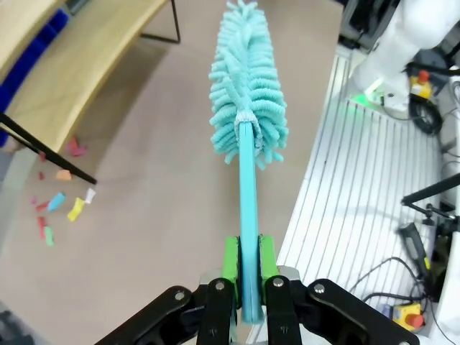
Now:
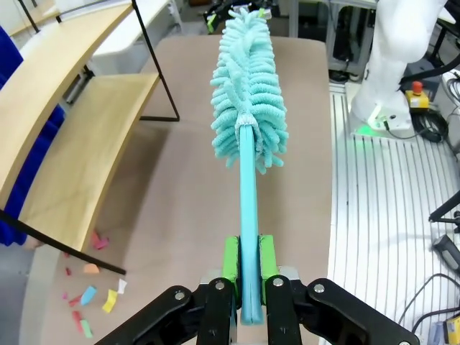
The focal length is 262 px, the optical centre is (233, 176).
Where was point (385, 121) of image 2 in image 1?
[382, 96]
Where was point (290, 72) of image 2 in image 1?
[301, 23]
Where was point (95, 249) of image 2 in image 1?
[71, 155]
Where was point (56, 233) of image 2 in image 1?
[36, 133]
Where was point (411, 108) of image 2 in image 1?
[411, 94]
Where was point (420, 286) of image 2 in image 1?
[377, 263]
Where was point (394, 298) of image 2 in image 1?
[349, 268]
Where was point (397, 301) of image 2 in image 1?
[352, 271]
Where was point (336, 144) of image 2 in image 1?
[328, 103]
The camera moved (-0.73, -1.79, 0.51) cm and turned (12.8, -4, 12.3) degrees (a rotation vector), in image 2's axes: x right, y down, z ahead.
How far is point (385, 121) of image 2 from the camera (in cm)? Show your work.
In image 1: (382, 96)
Lens distortion: too large to triangulate
Depth by eye ≈ 71.7 cm
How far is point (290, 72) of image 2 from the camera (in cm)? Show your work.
In image 1: (301, 23)
Lens distortion: too large to triangulate
Depth by eye ≈ 71.8 cm
